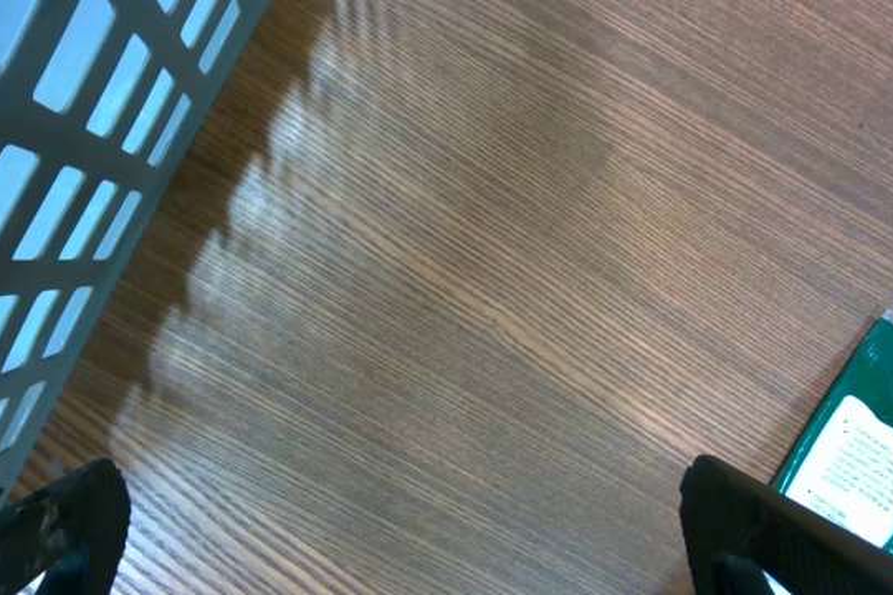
- side-to-side offset of the green package at (857, 473) from fingertips
Report lengths in centimeters. Leave out the unit. Positive means right.
= 20.0
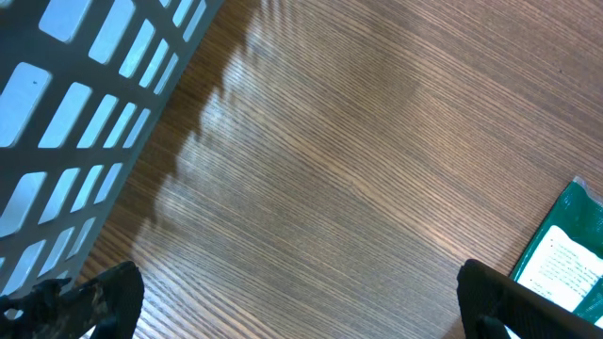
- side-to-side offset of the green package at (575, 216) from fingertips
Report lengths in centimeters. Leave out the unit. Positive means right.
= 21.7
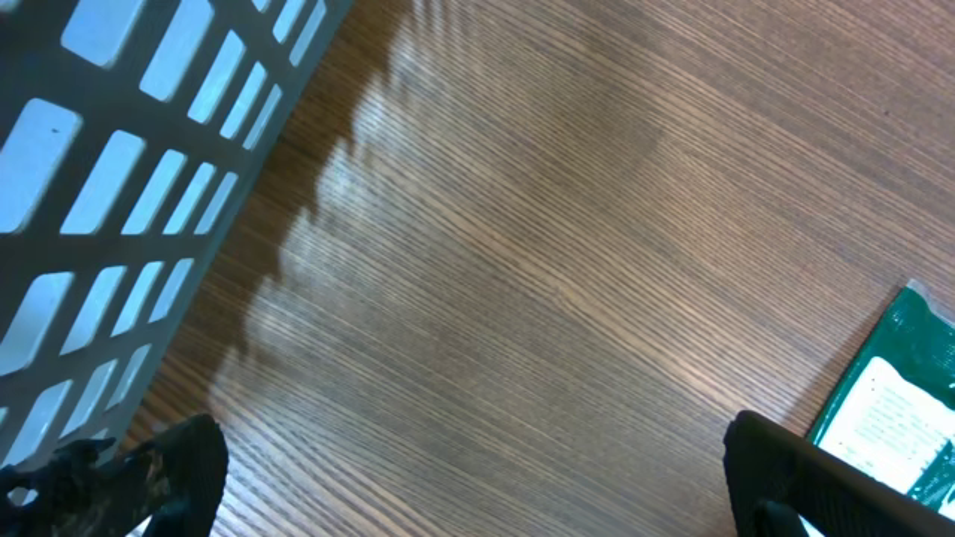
- side-to-side offset of the green package at (884, 425) from fingertips
Report lengths in centimeters. Leave out the unit. Count right as positive.
= 20.0
